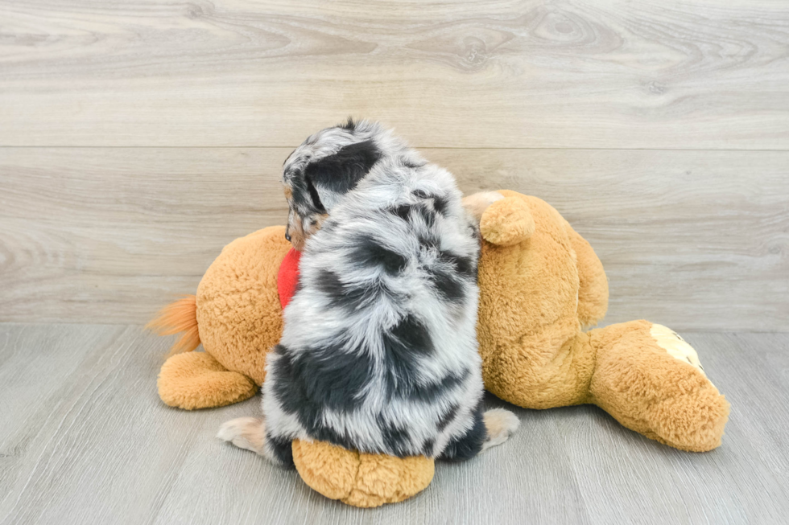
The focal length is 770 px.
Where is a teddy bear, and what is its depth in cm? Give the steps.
Pixel: (511, 346)
Edges: (153, 326), (696, 354)
Apparent span = sqrt((696 - 153)^2 + (354 - 326)^2) = 544 px
True span ≈ 46.1 cm
Distance from the camera = focal length * true span / apparent span = 770 * 46.1 / 544 = 65.3 cm
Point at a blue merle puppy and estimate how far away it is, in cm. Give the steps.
Pixel: (375, 309)
Edges: (370, 123), (380, 451)
Apparent span = sqrt((380 - 370)^2 + (451 - 123)^2) = 328 px
True span ≈ 24.2 cm
Distance from the camera = focal length * true span / apparent span = 770 * 24.2 / 328 = 56.8 cm
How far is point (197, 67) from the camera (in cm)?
74.9
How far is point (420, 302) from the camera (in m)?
0.556
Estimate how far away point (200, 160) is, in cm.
77.9
